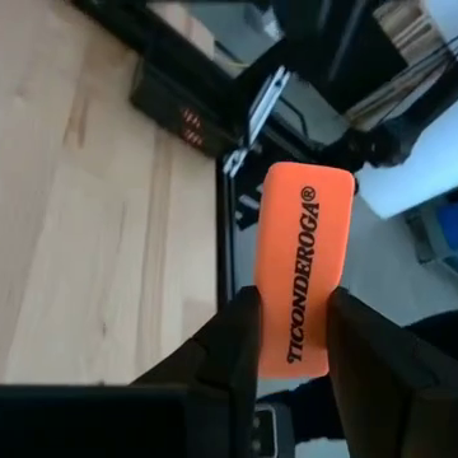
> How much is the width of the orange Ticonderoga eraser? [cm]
2.1
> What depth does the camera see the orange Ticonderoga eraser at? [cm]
10.1
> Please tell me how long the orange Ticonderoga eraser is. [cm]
5.4
